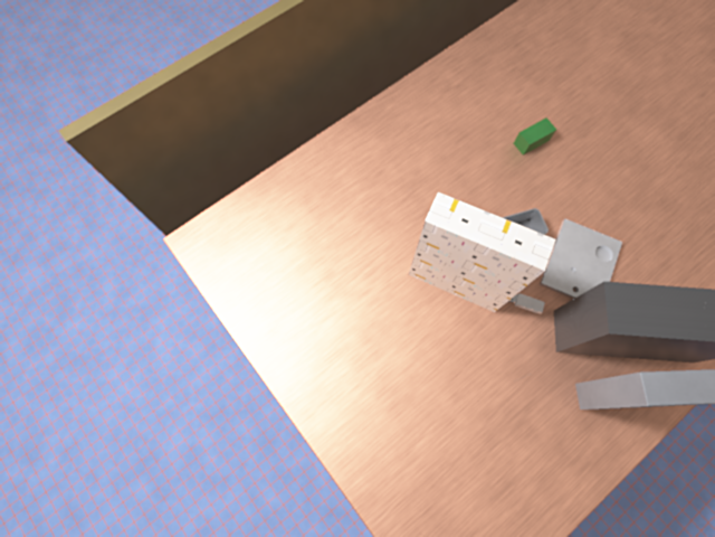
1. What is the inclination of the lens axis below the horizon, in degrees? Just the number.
71
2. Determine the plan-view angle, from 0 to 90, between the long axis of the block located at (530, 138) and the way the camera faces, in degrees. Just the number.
61
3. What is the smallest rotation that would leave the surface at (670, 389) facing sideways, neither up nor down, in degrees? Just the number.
90
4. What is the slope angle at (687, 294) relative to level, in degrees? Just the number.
0
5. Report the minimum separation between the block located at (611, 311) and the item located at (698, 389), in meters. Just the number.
0.028
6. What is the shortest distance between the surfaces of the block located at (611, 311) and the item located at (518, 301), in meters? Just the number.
0.016
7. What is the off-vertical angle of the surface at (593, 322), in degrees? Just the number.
0
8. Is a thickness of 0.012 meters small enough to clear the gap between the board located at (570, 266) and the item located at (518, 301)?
Yep.
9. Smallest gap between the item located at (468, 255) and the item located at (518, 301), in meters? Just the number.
0.009
